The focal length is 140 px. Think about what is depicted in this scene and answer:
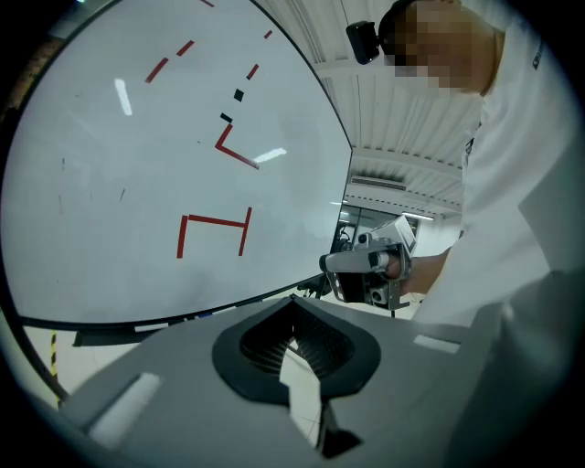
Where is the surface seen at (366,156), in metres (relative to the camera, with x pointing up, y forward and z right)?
(1.433, 2.237, 1.381)

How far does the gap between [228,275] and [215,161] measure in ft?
0.840

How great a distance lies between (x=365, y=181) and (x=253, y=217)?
3644mm

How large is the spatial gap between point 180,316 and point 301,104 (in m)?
0.680

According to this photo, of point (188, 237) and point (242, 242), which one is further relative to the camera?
point (242, 242)

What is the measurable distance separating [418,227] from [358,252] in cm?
591.0

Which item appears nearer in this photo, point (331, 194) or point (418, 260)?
point (418, 260)

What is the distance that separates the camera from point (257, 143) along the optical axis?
0.949ft

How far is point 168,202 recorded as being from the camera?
0.591 ft

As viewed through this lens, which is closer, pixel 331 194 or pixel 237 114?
pixel 237 114

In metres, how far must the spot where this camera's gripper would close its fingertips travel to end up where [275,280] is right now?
0.384

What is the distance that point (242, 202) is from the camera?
30.2 centimetres

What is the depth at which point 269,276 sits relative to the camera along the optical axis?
0.436m

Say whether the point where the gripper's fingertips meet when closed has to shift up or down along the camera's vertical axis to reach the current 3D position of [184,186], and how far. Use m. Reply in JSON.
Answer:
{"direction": "up", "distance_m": 0.134}

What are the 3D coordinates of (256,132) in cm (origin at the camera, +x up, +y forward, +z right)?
(23.5, 27.9, -8.8)

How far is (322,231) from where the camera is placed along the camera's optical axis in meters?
0.702

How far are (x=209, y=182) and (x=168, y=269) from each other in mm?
180

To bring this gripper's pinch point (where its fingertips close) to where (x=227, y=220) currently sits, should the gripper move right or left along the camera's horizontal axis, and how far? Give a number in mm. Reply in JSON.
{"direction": "left", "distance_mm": 152}

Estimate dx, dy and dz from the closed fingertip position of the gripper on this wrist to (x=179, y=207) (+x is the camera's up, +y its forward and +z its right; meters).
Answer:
(0.096, 0.088, -0.206)

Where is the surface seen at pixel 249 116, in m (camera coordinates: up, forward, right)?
(0.264, 0.251, -0.100)

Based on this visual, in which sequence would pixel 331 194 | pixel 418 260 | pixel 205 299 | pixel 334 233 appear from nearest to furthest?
pixel 418 260 → pixel 205 299 → pixel 331 194 → pixel 334 233

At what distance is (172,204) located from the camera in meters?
0.186

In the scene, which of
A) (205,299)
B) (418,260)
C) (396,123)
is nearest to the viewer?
(418,260)

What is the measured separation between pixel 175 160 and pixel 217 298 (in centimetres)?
30.5

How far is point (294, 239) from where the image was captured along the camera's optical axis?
50.9 centimetres

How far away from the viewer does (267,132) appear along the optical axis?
0.990ft

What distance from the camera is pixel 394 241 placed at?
0.199 meters
